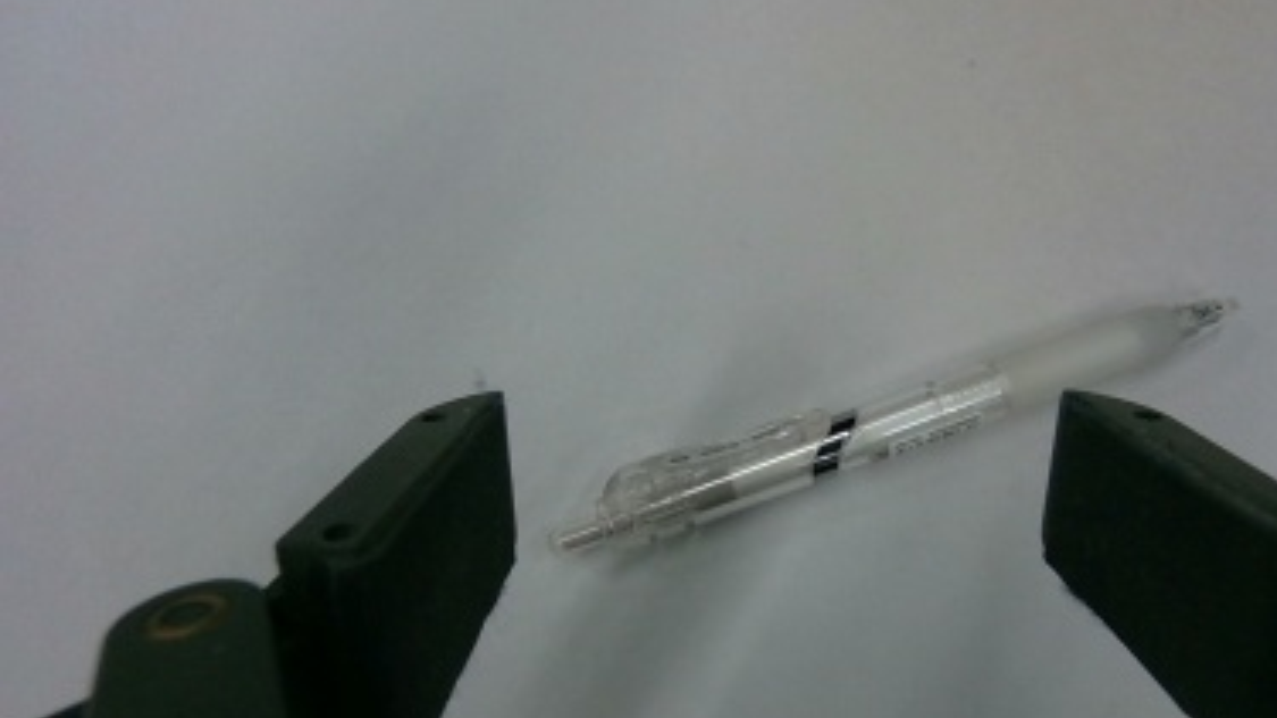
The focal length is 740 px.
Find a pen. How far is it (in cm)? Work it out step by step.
Location: (682, 488)
Opposite edges: (556, 530), (1235, 304)
Size in pixels = √((1235 − 556)² + (530 − 304)²) = 716 px
Real size ≈ 15.3 cm
Distance = focal length × real size ÷ size in pixels = 740 × 15.3 ÷ 716 = 15.8 cm
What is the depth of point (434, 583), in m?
0.076
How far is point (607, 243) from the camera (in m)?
0.163
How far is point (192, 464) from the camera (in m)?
0.154
